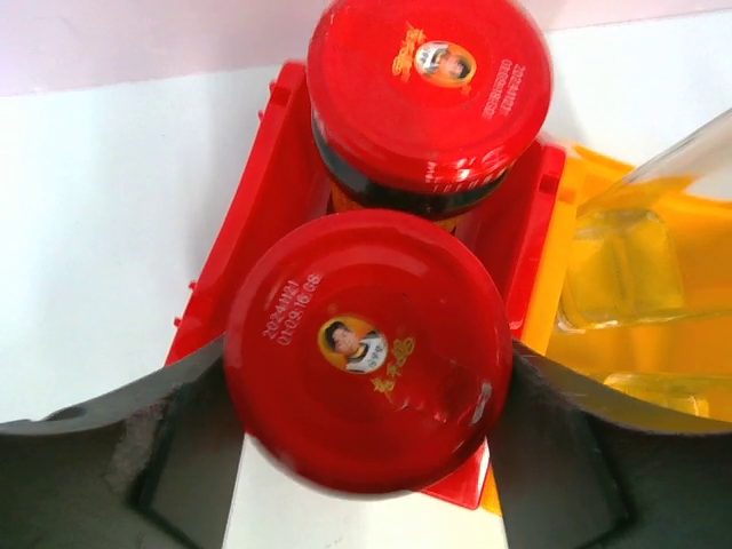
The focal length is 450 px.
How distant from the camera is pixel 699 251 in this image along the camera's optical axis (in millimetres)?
235

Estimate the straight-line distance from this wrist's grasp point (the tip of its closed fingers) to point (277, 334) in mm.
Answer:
56

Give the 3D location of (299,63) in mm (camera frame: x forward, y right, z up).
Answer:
(182, -29, 88)

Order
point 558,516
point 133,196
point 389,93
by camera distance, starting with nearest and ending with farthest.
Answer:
point 558,516
point 389,93
point 133,196

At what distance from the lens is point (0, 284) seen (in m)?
0.229

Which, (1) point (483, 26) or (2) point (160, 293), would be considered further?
(2) point (160, 293)

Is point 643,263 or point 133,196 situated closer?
point 643,263

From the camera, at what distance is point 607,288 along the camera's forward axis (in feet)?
0.759

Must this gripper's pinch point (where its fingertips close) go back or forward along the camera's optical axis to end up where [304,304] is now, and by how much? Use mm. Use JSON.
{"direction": "back", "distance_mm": 52}

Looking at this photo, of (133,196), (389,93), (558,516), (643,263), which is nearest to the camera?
(558,516)

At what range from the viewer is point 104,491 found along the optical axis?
0.208ft

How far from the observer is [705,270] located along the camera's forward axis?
9.23 inches

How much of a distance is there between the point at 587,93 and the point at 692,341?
6.23 inches

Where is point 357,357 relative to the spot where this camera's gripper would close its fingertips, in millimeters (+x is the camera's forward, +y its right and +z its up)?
(-52, -1, 0)

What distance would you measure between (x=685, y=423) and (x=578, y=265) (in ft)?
0.638

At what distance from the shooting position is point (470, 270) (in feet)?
0.325

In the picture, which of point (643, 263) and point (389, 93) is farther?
point (643, 263)

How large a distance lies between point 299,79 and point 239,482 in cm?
19.0

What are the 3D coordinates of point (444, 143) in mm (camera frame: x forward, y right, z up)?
(107, 18, 32)

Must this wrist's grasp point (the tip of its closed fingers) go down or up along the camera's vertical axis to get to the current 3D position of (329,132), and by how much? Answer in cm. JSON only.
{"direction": "up", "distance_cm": 5.4}

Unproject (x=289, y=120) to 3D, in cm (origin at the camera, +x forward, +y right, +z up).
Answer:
(17.9, -3.2, 6.3)

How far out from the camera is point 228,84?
0.853 ft

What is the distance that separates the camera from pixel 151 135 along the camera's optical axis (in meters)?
0.250

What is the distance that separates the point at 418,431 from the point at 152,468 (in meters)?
0.051

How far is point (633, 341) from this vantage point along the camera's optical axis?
24.6 centimetres

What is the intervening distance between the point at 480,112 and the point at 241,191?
0.319 feet

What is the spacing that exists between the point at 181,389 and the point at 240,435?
4.2 cm
